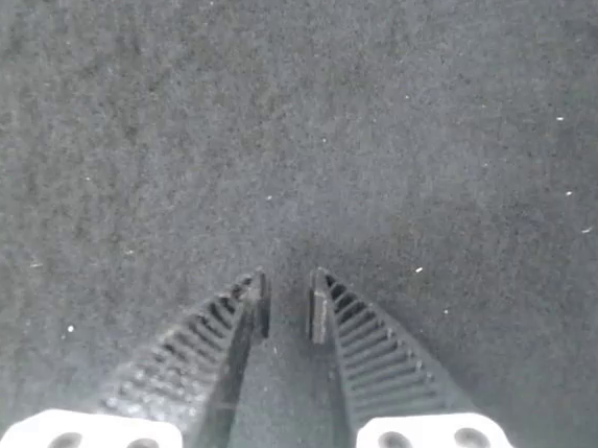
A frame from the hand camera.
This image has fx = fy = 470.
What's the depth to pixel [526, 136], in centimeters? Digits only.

14.2

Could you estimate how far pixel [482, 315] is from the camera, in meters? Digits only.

0.142

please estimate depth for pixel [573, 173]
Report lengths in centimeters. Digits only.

14.1

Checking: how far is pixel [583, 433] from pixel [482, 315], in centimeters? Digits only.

4.5

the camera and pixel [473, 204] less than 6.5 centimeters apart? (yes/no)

No.

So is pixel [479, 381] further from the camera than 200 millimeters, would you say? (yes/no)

No.

